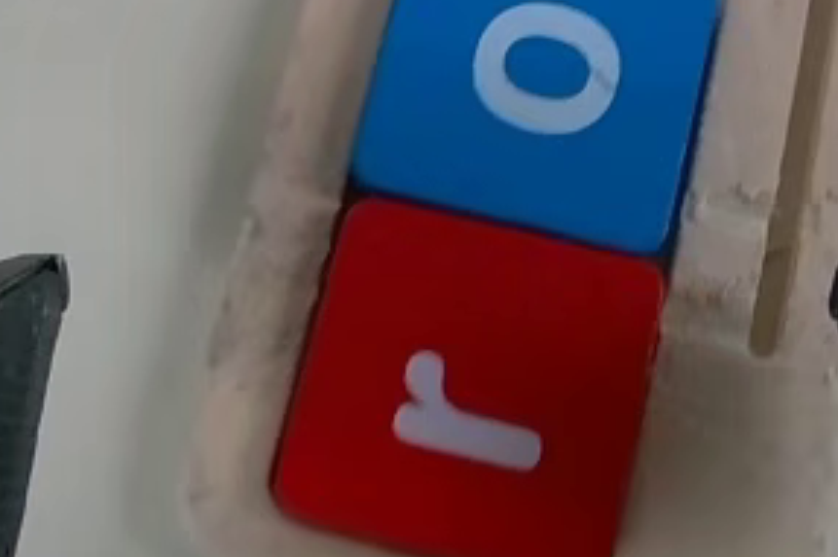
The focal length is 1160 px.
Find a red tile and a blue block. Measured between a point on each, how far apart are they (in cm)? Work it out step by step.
Red tile: at (465, 421), depth: about 10.8 cm
Blue block: at (541, 65), depth: about 11.7 cm
Offset across the image: about 3.5 cm
Depth offset = 11.7 - 10.8 = 0.9 cm
Straight-line distance = sqrt(offset across the image^2 + depth offset^2) = sqrt(3.5^2 + 0.9^2) = 3.6 cm
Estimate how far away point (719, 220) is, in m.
0.12
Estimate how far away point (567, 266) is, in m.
0.11
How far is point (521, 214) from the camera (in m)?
0.11
